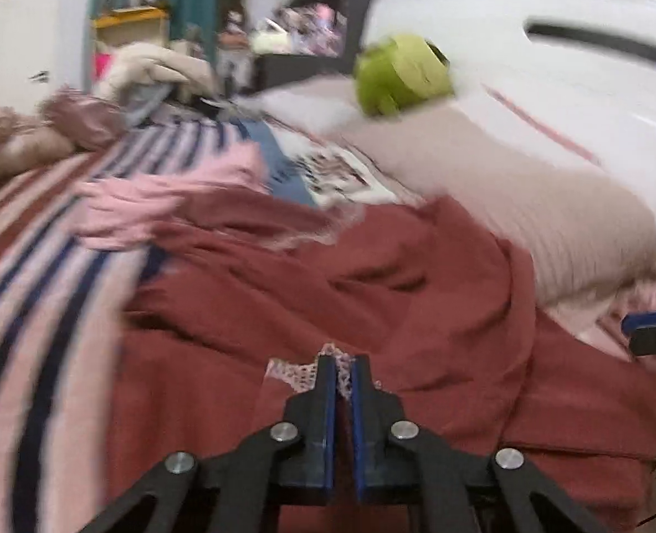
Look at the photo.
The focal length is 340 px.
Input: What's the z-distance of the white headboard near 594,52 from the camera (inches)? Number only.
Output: 17.3
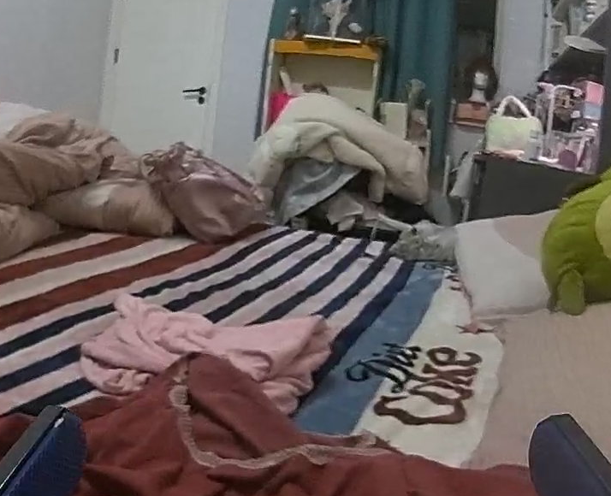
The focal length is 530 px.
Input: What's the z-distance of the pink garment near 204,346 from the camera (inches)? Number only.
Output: 22.3
